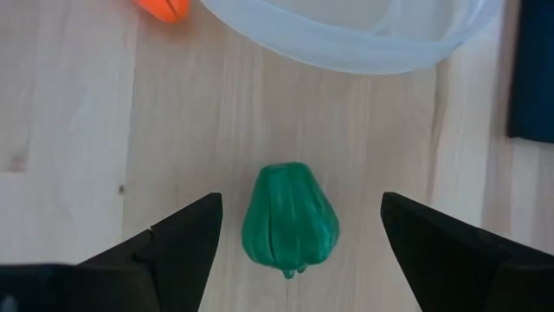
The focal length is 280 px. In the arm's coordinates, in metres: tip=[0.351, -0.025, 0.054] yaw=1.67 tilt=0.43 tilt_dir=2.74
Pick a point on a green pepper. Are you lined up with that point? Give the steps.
Green pepper: pixel (291, 221)
Where the gripper would land: (286, 199)
Offset right in the image ≈ 0.002 m
Offset up in the image ≈ -0.010 m
Image right, in the arm's axes = (cos(yaw), sin(yaw)) = (cos(1.67), sin(1.67)) = (-0.099, 0.995)
Image up, in the arm's axes = (-sin(yaw), cos(yaw)) = (-0.995, -0.099)
Move = offset right · image right + offset up · image up = 0.002 · (-0.099, 0.995) + (-0.010) · (-0.995, -0.099) = (0.010, 0.003) m
Target = tip + move = (0.351, -0.025) + (0.010, 0.003) = (0.361, -0.022) m
Length of the move = √(0.010² + 0.003²) = 0.010 m
Lined up (within 0.02 m)? 0.010 < 0.02, so yes
